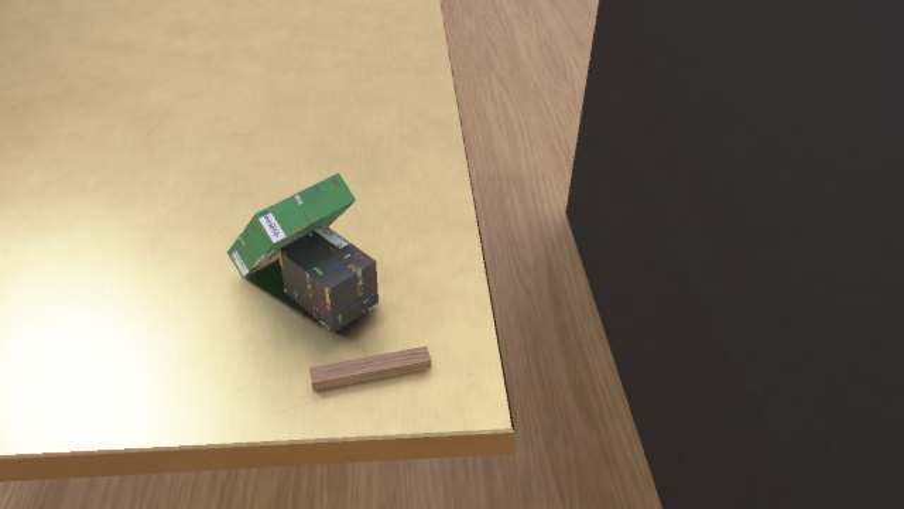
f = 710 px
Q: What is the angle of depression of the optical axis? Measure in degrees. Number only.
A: 40
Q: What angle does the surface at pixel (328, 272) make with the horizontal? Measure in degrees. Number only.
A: 0
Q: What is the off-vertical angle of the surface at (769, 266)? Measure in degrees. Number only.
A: 0
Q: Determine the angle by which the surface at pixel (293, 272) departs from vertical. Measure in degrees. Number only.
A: 1
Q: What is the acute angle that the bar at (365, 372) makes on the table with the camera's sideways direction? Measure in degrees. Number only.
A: 15
